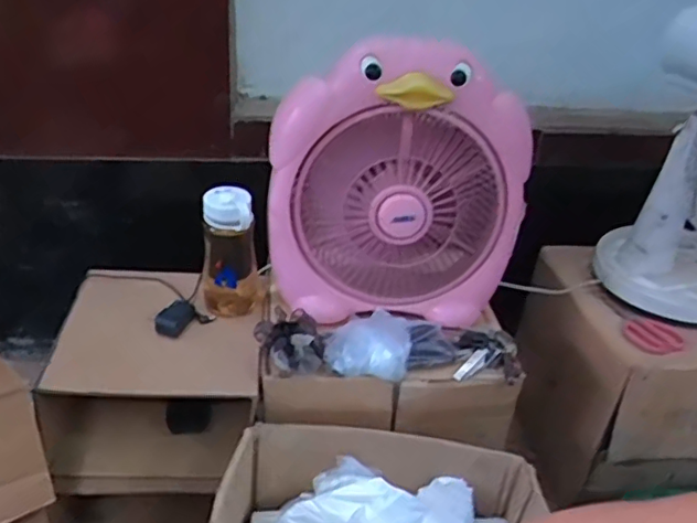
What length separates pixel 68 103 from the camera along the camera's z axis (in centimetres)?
151.7

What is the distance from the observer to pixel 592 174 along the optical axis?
1048 mm

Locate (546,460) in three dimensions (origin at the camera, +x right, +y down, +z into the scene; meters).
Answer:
(0.313, 0.315, 1.036)

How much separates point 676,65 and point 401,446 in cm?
56.3

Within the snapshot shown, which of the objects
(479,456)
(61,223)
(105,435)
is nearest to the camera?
(479,456)

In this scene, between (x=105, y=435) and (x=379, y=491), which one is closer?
(x=379, y=491)

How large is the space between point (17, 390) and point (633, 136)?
34.89 inches

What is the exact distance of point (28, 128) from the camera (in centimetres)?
135.4

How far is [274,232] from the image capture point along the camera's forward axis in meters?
0.846

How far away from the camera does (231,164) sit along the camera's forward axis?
3.257 ft

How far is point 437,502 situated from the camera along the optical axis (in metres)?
0.750

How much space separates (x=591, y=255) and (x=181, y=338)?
2.089ft

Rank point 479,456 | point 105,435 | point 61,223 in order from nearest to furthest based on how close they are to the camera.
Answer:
1. point 479,456
2. point 105,435
3. point 61,223

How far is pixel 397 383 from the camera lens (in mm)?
780

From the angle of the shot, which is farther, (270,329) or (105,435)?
(105,435)

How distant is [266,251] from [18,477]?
1.284 feet

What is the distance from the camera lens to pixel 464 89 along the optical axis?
768 mm

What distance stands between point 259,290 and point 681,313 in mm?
581

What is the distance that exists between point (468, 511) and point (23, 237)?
765mm

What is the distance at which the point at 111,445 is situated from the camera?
86.1 cm

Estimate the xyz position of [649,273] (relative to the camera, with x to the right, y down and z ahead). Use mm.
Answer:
(422, 16, 922)

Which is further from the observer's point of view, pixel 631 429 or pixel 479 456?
pixel 631 429

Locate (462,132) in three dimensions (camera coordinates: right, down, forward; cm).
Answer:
(13.8, -15.5, 79.3)
